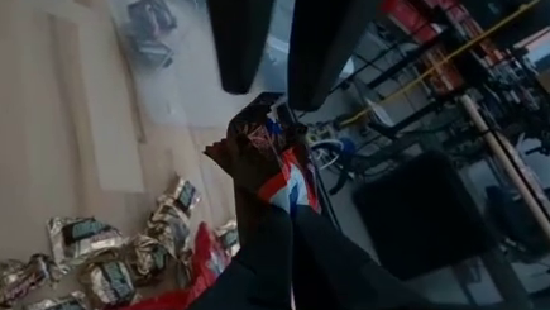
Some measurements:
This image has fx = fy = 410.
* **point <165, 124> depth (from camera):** 400 millimeters
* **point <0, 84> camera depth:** 285 millimeters
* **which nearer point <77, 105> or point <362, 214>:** Point <77, 105>
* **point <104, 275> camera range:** 262 millimeters
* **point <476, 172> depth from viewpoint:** 3167 millimeters
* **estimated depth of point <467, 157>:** 2940 millimeters
